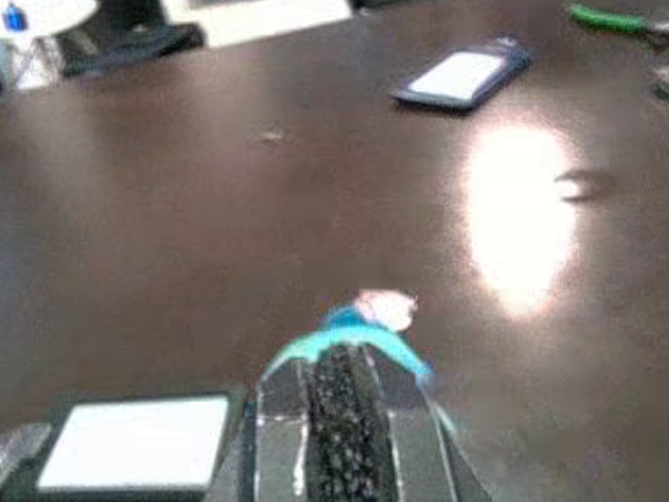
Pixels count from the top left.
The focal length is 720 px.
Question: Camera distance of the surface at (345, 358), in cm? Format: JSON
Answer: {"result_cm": 9.8}

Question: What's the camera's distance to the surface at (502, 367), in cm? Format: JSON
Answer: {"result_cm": 30.2}

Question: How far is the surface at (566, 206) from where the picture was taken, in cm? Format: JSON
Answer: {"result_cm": 39.6}

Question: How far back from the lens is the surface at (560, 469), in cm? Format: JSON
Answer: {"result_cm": 25.6}

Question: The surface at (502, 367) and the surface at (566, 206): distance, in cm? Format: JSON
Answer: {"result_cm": 12.8}

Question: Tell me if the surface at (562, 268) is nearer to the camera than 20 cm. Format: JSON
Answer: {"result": false}

